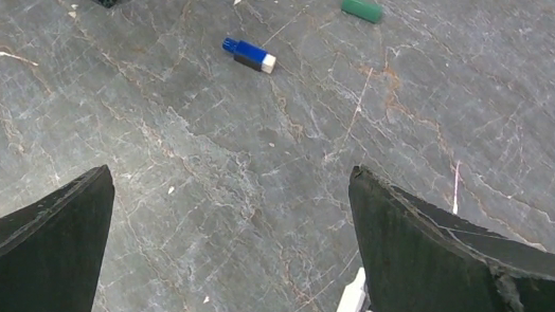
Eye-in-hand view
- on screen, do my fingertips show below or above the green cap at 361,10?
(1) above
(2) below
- (2)
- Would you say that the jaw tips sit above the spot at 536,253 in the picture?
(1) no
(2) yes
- (2)
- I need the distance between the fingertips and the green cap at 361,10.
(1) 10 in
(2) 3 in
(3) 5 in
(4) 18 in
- (1)
